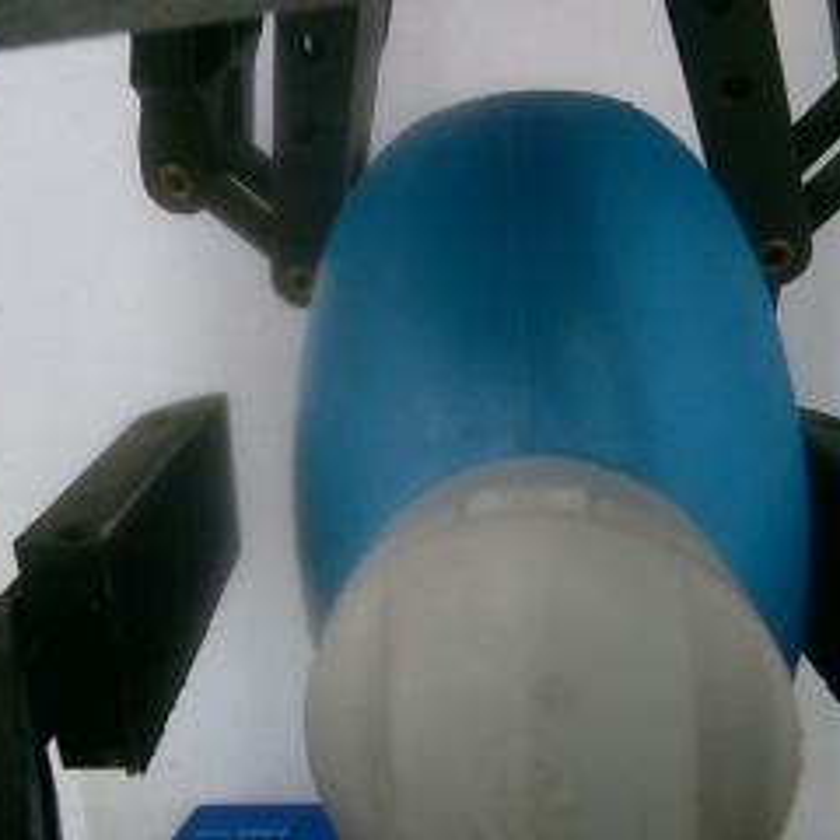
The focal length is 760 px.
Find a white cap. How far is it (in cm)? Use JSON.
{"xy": [551, 698], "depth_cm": 3.5}
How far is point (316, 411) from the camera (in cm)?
6.1
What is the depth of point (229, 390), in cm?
37.5
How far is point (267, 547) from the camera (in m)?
0.381
